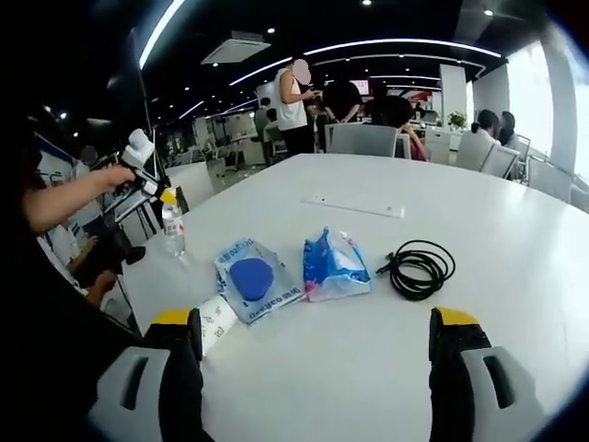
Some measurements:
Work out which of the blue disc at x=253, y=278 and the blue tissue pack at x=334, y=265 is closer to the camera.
the blue tissue pack
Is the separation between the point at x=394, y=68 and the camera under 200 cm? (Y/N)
N
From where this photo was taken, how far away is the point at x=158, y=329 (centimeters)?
6.2 cm
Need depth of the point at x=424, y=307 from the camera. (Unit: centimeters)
25.1 cm
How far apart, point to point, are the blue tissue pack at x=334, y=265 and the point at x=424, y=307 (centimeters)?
16.7 cm
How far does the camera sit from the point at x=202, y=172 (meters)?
2.000 m
